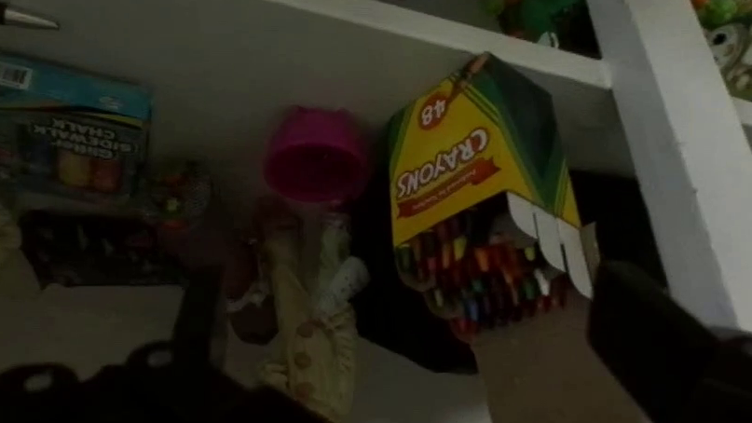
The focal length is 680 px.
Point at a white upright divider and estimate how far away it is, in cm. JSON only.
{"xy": [680, 107], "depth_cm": 32.6}
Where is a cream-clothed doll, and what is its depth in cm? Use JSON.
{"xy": [307, 329], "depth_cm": 42.7}
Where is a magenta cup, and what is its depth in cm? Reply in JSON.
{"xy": [317, 155], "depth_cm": 39.8}
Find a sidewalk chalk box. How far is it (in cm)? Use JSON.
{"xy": [65, 126], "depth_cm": 36.1}
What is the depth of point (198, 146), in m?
0.42
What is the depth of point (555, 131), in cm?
35.8
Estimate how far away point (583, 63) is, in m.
0.37
